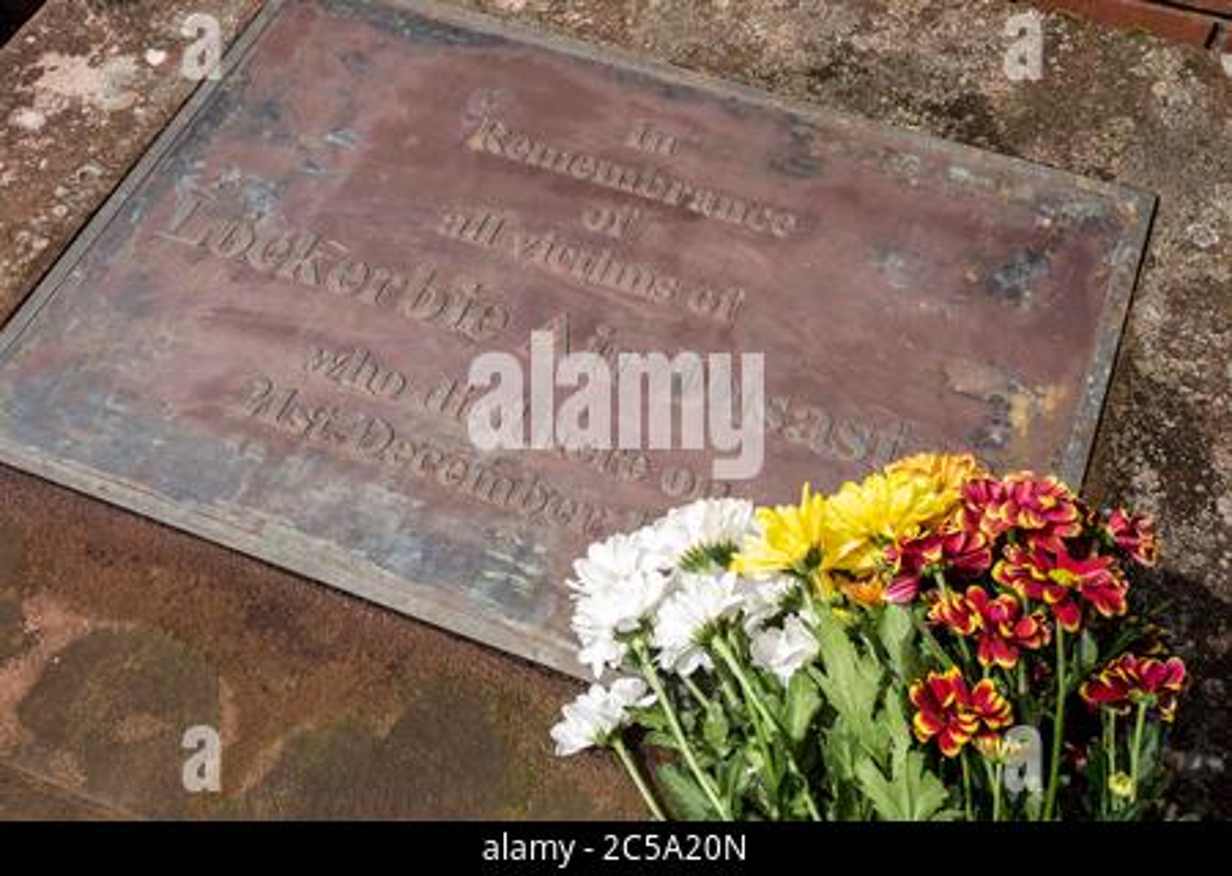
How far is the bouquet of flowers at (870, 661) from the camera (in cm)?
96.8
